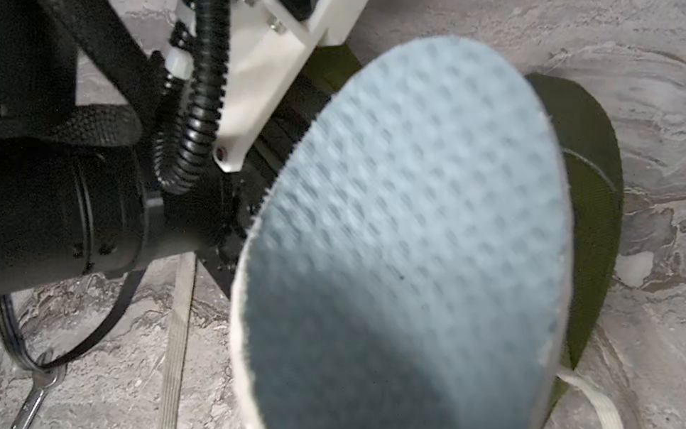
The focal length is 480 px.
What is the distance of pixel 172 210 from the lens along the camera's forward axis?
0.22 m

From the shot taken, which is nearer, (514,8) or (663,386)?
(663,386)

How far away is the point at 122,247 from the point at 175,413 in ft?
0.50

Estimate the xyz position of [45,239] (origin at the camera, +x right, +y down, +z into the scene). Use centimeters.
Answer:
(-10.9, 1.0, 18.9)

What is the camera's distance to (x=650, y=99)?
258mm

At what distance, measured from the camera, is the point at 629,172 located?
0.818 feet

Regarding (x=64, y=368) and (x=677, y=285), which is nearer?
(x=677, y=285)

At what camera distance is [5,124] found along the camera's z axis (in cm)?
16.5

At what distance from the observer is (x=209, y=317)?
0.33m

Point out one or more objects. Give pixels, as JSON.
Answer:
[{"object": "green shoe", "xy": [594, 196]}, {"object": "pale blue insole", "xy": [403, 276]}]

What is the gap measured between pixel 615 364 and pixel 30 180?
0.859 feet

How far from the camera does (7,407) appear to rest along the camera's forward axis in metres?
0.37

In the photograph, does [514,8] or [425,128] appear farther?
[514,8]

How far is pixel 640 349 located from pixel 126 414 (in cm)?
32.1

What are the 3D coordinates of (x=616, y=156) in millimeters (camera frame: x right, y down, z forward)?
(131, -26, 221)

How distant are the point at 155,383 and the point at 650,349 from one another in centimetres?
30.2

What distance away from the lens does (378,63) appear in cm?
9.0

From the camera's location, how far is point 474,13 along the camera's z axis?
0.32m
